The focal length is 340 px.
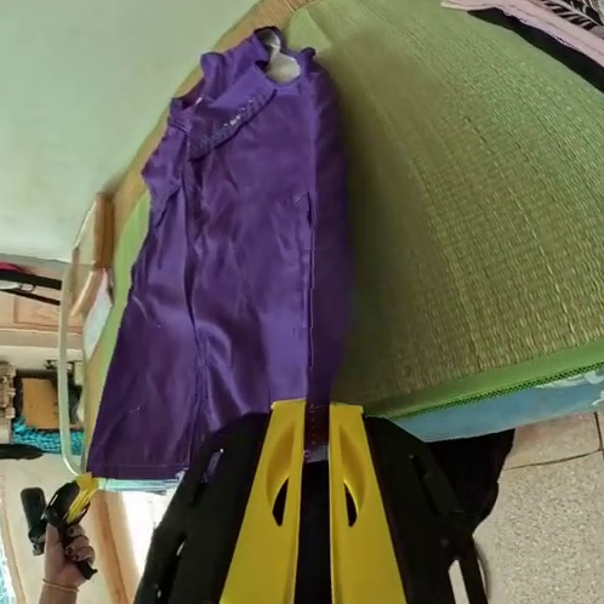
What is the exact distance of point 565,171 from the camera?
214 mm

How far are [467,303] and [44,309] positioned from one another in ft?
7.230

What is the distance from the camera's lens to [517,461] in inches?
23.77

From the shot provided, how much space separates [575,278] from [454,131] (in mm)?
176

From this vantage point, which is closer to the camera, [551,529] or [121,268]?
[551,529]

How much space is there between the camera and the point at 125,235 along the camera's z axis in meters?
0.936

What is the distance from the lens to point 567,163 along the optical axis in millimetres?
214

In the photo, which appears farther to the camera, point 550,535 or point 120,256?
point 120,256

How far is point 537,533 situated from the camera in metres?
0.512

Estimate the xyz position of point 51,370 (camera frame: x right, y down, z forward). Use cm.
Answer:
(-192.1, 37.8, 218.3)

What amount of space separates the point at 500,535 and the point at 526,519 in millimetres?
77

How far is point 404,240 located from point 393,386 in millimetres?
128

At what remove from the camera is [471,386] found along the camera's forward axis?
0.738 ft

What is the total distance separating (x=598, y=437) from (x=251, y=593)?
2.622 feet

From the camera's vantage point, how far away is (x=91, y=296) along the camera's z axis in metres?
1.043

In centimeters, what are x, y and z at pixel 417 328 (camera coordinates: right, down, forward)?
(9.4, 1.8, 26.8)

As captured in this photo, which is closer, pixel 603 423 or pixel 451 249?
pixel 451 249

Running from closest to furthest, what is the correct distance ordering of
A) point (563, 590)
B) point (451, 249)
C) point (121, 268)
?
point (451, 249) < point (563, 590) < point (121, 268)

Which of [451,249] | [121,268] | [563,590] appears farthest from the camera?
[121,268]

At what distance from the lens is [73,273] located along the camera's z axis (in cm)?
121.6

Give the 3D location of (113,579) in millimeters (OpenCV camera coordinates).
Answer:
(-1736, 2239, 1996)

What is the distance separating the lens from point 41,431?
1943mm

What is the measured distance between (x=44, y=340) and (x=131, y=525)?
5.011 ft
